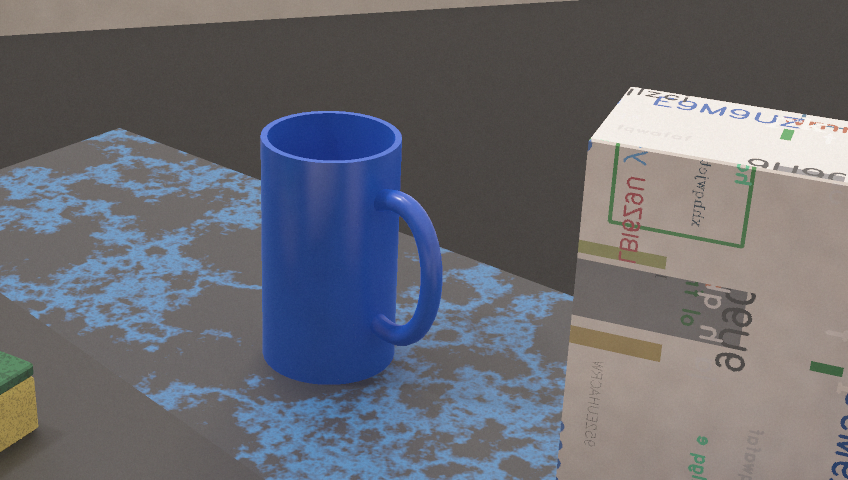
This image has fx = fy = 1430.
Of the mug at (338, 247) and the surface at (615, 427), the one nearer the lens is the surface at (615, 427).
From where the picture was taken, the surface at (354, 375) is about 686 mm away.
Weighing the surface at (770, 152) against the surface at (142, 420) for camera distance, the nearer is the surface at (770, 152).
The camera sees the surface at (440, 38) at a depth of 3779 mm.
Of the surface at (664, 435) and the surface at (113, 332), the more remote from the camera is the surface at (113, 332).
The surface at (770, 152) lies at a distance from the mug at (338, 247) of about 241 mm.
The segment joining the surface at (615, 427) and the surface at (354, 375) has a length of 200 mm.
